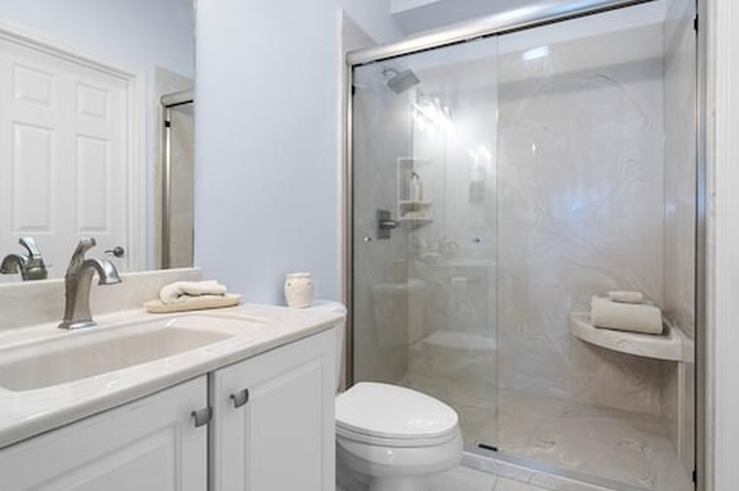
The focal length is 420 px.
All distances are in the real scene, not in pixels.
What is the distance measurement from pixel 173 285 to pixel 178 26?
77 centimetres

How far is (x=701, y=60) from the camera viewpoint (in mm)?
1386

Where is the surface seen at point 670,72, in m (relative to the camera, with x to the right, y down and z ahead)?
(1.46, -0.84, 2.00)

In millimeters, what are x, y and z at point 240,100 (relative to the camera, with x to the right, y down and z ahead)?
(-446, -508, 1452)

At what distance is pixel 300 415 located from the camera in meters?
0.93

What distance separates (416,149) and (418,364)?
1.25 m

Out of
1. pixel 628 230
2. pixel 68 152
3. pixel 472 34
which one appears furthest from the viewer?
pixel 628 230

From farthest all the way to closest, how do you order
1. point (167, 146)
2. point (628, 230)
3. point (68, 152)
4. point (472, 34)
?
point (628, 230), point (472, 34), point (167, 146), point (68, 152)

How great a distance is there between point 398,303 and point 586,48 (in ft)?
5.96

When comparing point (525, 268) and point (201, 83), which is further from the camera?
point (525, 268)

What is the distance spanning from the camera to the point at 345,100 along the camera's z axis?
80.6 inches

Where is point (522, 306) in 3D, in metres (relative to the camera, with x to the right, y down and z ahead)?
(0.94, 0.37, 2.57)

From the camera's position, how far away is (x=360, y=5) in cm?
221

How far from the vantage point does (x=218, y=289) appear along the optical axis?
1.21m

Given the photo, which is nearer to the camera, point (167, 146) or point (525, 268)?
point (167, 146)

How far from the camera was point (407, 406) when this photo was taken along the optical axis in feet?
4.72

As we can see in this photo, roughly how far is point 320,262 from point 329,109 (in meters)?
0.72

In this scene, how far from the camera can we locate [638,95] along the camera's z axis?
226 cm

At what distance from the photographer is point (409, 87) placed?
92.1 inches

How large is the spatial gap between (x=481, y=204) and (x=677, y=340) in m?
1.07

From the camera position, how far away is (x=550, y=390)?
248 cm

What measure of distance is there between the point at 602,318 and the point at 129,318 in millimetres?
2086

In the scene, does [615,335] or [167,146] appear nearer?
[167,146]
